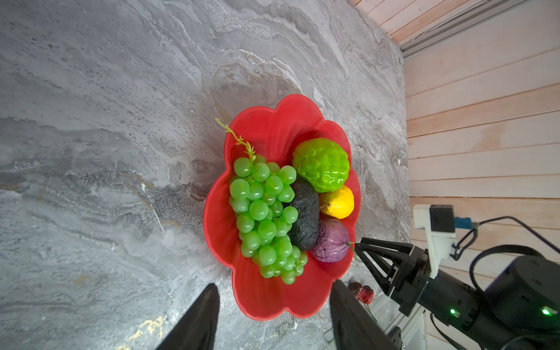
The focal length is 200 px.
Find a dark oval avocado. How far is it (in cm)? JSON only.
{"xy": [304, 232], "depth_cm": 24.4}
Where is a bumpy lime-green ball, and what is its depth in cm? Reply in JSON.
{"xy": [321, 164], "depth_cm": 24.4}
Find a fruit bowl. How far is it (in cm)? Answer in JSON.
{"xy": [277, 129], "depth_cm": 25.0}
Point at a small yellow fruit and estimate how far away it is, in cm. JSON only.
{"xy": [337, 201], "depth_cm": 27.5}
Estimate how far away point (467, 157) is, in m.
0.555
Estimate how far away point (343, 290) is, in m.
0.083
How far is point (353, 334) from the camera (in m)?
0.067
